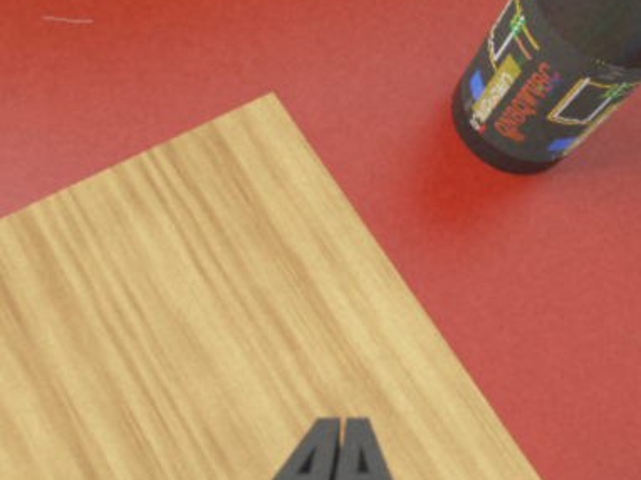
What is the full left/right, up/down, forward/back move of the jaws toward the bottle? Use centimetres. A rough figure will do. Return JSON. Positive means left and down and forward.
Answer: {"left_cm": -7, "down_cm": -8, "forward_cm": 11}
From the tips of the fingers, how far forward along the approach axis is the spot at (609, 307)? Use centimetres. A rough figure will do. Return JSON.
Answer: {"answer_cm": 17}
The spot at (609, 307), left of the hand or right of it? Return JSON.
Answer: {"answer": "right"}
